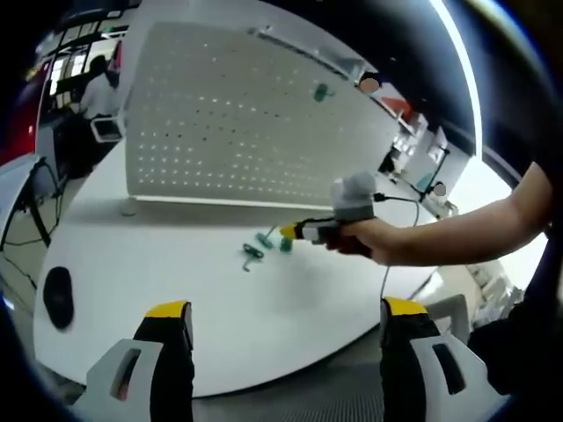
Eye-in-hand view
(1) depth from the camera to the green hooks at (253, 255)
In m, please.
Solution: Roughly 0.344 m.
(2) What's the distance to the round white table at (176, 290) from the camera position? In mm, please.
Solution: Roughly 229 mm.
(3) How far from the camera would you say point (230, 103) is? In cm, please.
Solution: Roughly 29.2 cm.
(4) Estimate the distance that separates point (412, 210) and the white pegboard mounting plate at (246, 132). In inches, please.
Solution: Roughly 52.9 in.
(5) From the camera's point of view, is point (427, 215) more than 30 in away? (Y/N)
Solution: Y.
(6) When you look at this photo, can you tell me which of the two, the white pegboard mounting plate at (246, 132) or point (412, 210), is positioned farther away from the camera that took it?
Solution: Point (412, 210).
